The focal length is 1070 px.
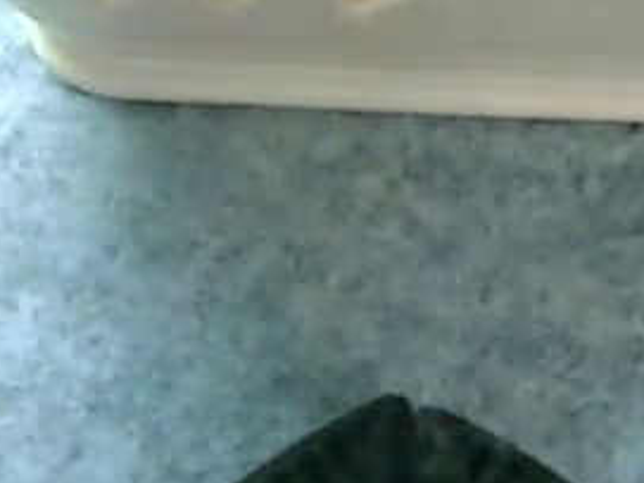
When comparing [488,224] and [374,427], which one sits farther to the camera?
[488,224]

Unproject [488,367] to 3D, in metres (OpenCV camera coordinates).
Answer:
(0.022, 0.017, 0.143)

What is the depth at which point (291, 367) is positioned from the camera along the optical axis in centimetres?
15.0

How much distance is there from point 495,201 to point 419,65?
0.072 ft

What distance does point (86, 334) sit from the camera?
0.518 feet

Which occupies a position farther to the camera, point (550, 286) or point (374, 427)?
point (550, 286)

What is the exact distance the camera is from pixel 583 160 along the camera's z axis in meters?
0.146

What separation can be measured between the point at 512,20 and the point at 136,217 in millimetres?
65

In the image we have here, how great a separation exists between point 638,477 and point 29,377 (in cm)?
8.5

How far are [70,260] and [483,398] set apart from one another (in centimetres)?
6.3

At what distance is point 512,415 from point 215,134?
0.194 feet

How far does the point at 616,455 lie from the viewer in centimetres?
13.7

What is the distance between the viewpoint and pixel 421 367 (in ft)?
0.477

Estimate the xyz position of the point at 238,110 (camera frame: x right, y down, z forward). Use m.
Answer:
(-0.012, -0.019, 0.160)

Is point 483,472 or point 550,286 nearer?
point 483,472

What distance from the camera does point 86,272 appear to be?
160mm

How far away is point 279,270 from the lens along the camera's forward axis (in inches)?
6.03

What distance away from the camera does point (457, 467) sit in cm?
11.5

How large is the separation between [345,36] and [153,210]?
0.042 m

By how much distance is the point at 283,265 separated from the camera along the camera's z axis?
0.153 m

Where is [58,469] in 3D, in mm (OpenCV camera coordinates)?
(-36, 31, 155)
